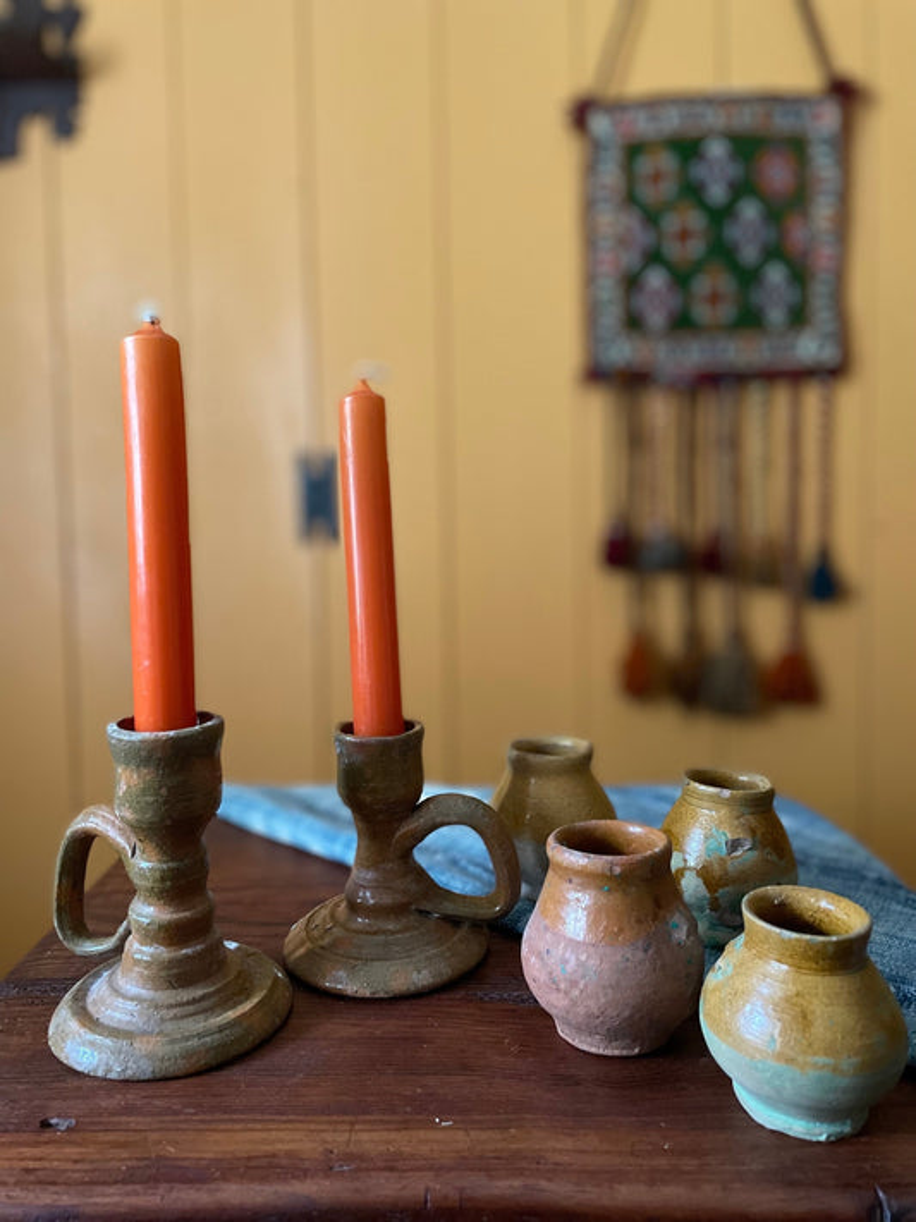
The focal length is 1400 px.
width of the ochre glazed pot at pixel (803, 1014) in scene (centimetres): 7.4
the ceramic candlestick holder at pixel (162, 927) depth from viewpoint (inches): 24.0
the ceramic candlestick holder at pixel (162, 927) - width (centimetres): 9.7
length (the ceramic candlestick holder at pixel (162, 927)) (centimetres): 14.7
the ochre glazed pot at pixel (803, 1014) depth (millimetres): 532
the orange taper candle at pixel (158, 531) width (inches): 1.0
